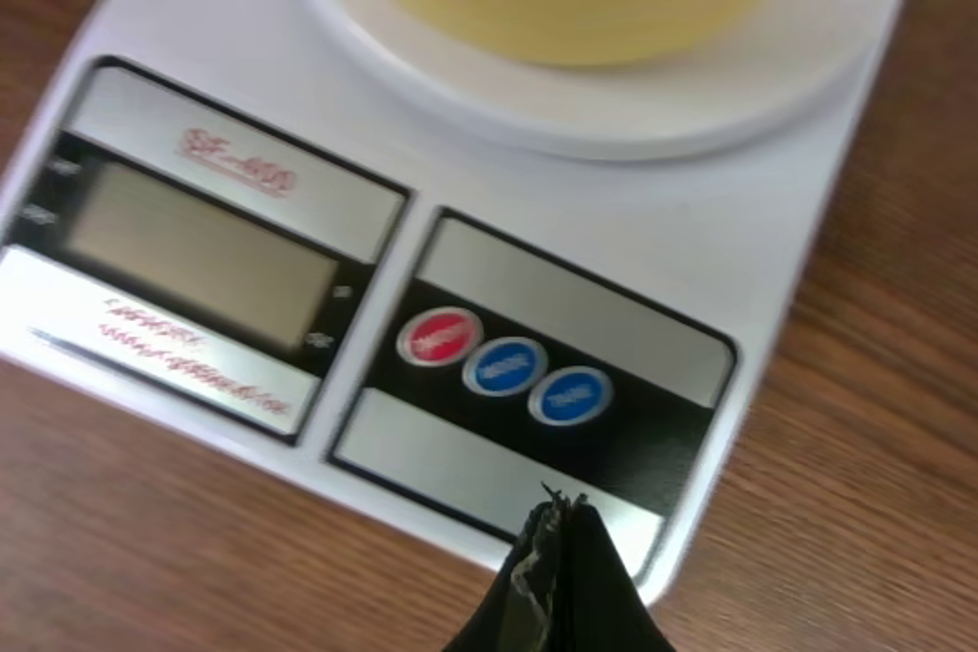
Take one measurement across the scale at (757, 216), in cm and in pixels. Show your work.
True size ≈ 15.3 cm
Edge pixels: (71, 47), (782, 317)
Size in the image = √((782 - 71)² + (317 - 47)²) = 761 px
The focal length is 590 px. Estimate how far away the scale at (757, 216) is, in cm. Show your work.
Depth = focal length · true size / size in the image = 590 · 15.3 / 761 = 11.9 cm
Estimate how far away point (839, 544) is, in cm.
13.8
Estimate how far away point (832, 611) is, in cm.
13.6
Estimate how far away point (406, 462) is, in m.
0.116
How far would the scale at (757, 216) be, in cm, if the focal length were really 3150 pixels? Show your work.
Depth = focal length · true size / size in the image = 3150 · 15.3 / 761 = 63.3 cm
